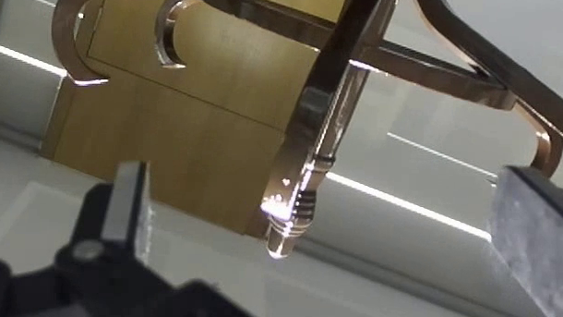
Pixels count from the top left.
distance camera to the spot at pixel (x=82, y=29): 2.51 meters
distance camera to the spot at pixel (x=400, y=19): 2.64 meters
distance camera to the spot at pixel (x=221, y=218): 2.85 meters
